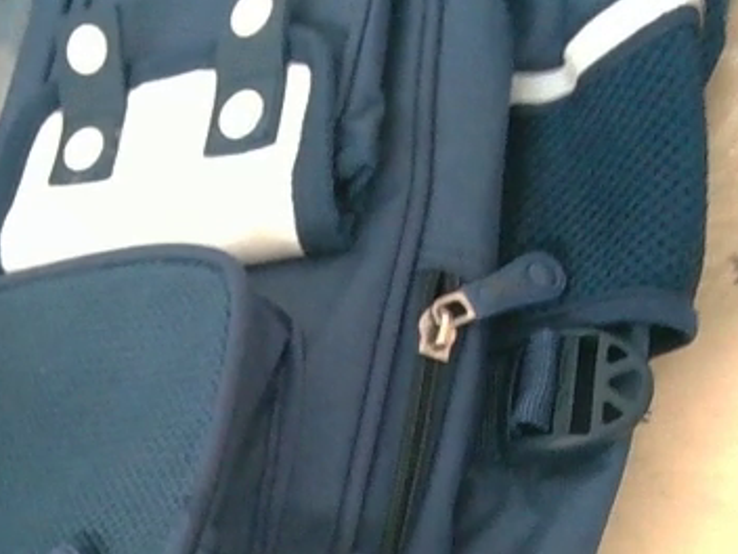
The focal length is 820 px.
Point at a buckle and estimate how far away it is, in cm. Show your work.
Pixel: (577, 393)
Opposite edges: (571, 328), (579, 451)
Size in the image = sqrt((579 - 571)^2 + (451 - 328)^2) = 123 px
Real size: about 3.1 cm
Distance from the camera = focal length * real size / size in the image = 820 * 3.1 / 123 = 20.7 cm
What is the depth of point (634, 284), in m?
0.200
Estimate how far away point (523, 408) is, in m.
0.205
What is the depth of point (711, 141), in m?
0.262
